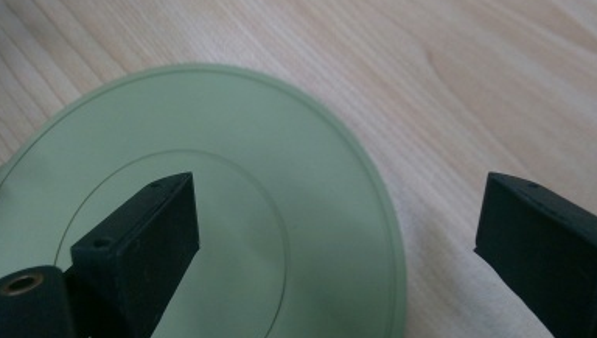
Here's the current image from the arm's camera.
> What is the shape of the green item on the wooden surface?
Round and flat
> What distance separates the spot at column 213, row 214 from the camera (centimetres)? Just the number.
12.1
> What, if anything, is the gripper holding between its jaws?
The gripper is not holding anything between its jaws.
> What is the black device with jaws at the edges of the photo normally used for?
Grasping and picking up objects
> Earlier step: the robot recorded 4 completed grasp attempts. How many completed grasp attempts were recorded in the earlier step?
The robot recorded 4 completed grasp attempts.
